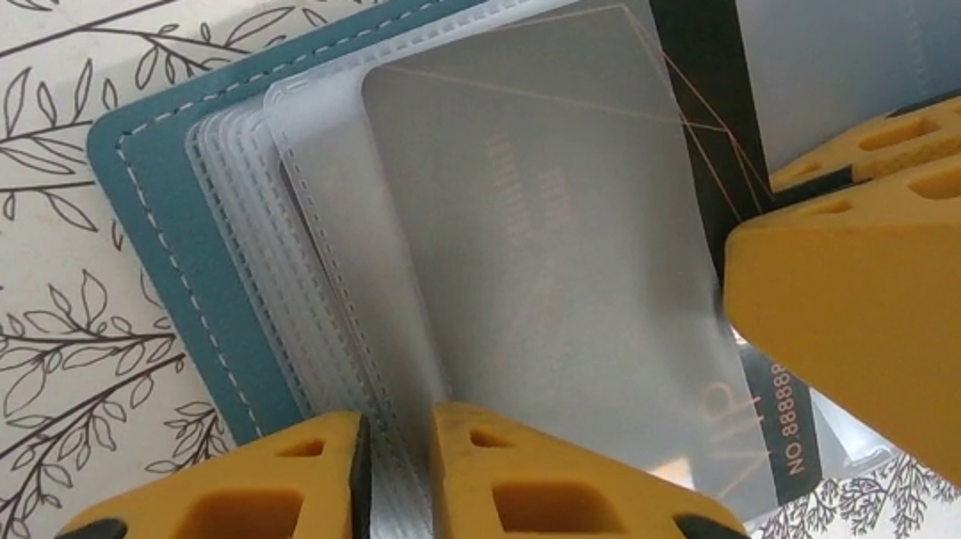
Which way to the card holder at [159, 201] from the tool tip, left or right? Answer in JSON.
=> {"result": "left"}
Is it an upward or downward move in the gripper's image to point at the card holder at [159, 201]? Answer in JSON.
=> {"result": "up"}
